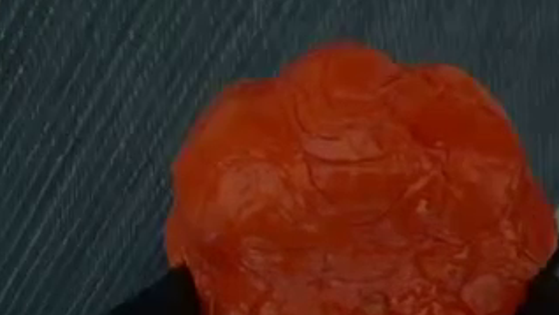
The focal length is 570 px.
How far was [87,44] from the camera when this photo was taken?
0.929ft

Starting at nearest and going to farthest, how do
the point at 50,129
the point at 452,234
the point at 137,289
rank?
the point at 452,234 → the point at 50,129 → the point at 137,289

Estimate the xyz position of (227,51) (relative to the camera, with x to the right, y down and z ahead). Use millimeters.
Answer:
(-26, -53, 300)

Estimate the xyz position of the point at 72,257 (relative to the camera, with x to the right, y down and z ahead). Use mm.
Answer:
(-113, 56, 315)

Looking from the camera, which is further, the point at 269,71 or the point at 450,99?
the point at 269,71

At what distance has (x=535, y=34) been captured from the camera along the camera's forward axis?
13.33 inches

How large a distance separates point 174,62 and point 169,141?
0.136 feet

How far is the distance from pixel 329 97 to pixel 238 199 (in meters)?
0.02

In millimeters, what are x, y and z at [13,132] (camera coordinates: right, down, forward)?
(-130, -11, 288)

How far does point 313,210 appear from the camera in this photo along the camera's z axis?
97 millimetres

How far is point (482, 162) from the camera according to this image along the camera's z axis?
0.10 metres

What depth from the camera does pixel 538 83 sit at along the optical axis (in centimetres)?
35.0

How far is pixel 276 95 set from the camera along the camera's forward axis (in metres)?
0.11

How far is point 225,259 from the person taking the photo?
9.9 centimetres

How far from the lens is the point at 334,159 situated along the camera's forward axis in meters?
0.10

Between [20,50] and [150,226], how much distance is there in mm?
110

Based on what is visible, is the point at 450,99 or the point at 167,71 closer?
the point at 450,99

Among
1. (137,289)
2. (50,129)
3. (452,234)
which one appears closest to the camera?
(452,234)

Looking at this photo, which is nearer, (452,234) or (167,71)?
(452,234)

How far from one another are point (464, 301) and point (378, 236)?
0.02 m

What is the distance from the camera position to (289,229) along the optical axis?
0.320 feet

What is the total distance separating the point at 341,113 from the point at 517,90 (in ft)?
0.94

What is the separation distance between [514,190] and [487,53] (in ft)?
0.85
